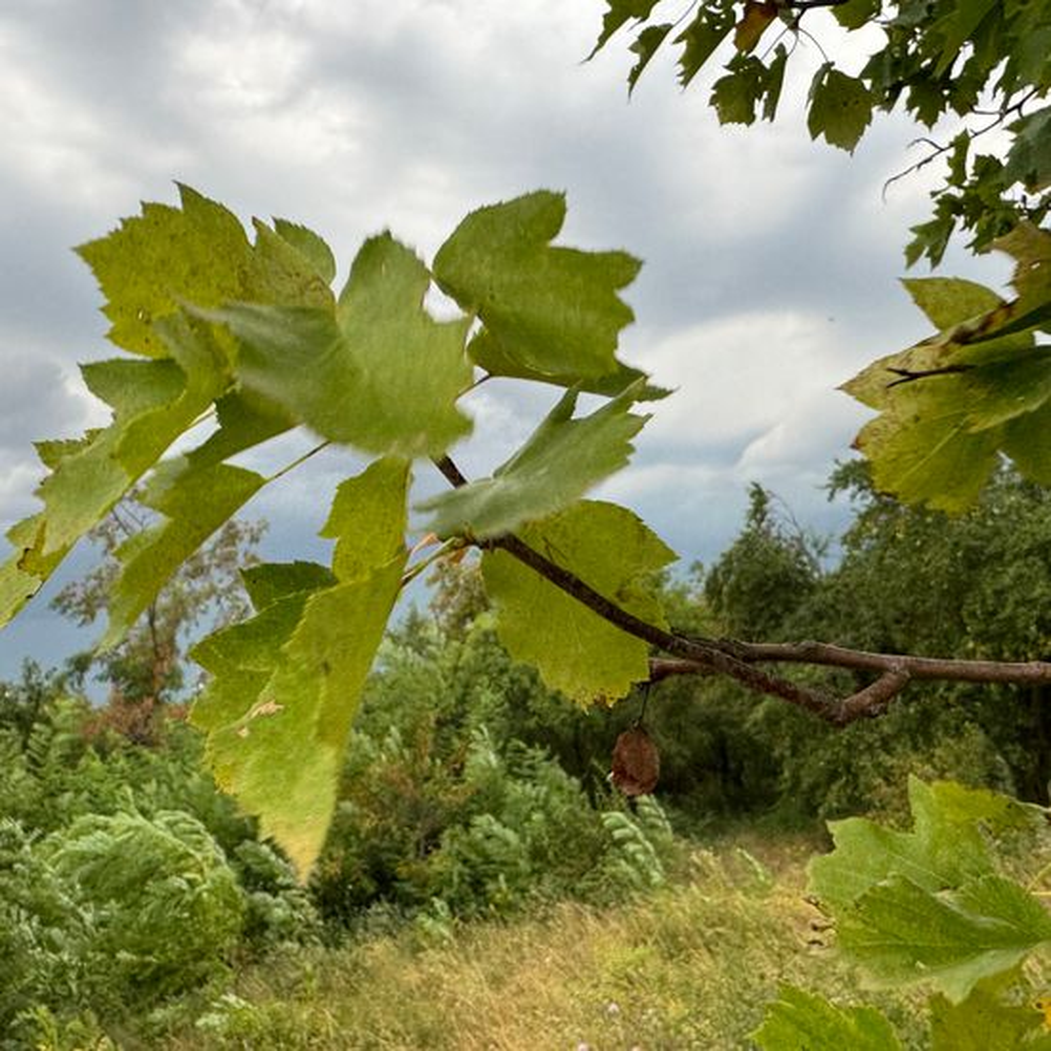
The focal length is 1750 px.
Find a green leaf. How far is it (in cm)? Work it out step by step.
Position in the image: (299, 677)
Edges: (264, 834), (371, 471)
Size in the image = sqrt((371 - 264)**2 + (834 - 471)**2) = 378 px
Physical size ~ 9.9 cm
Depth = focal length * physical size / size in the image = 1750 * 9.9 / 378 = 45.8 cm
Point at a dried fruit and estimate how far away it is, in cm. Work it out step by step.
Position in the image: (635, 763)
Edges: (635, 727), (637, 793)
Size in the image = sqrt((637 - 635)**2 + (793 - 727)**2) = 66 px
Physical size ~ 2.0 cm
Depth = focal length * physical size / size in the image = 1750 * 2.0 / 66 = 53.0 cm
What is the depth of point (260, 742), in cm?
45.9
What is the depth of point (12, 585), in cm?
47.4
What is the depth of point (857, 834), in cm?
54.1
